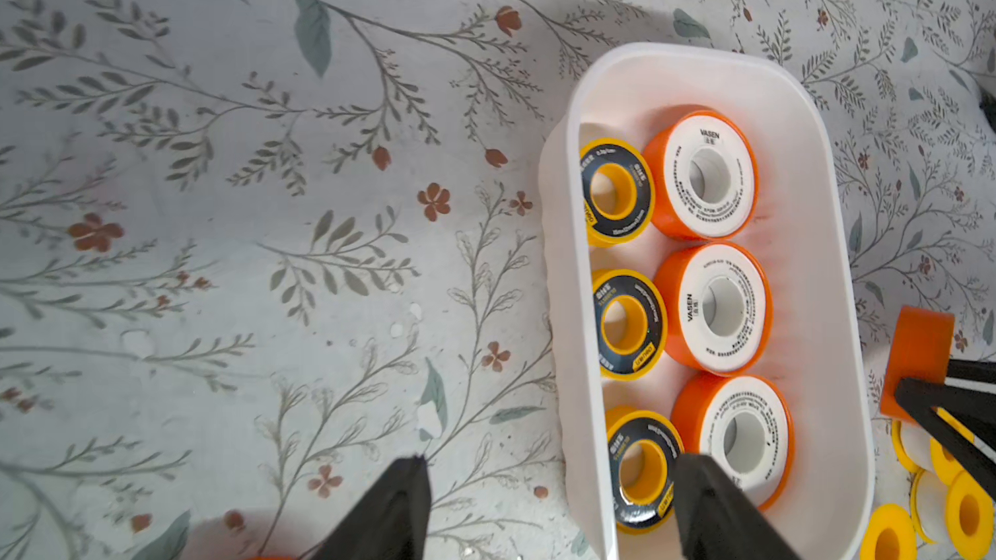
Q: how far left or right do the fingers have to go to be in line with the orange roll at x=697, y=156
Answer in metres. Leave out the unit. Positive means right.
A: 0.076
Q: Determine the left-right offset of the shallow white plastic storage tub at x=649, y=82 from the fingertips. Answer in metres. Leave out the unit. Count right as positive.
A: 0.045
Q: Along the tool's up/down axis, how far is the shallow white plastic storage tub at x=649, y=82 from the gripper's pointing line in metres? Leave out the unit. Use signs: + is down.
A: -0.047
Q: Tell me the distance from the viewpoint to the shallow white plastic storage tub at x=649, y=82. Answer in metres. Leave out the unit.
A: 0.233
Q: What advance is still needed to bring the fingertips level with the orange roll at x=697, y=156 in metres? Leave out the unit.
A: 0.182
